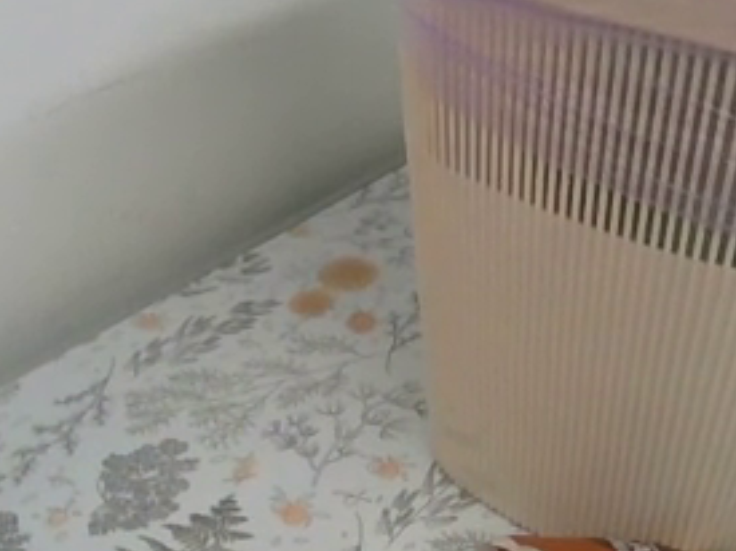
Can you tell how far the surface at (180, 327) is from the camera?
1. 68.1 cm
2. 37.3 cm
1. 68.1 cm
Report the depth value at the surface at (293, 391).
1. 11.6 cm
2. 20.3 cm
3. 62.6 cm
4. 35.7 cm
3. 62.6 cm
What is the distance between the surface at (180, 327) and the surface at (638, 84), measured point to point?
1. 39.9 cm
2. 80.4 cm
1. 39.9 cm
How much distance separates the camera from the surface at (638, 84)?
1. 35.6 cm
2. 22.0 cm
1. 35.6 cm
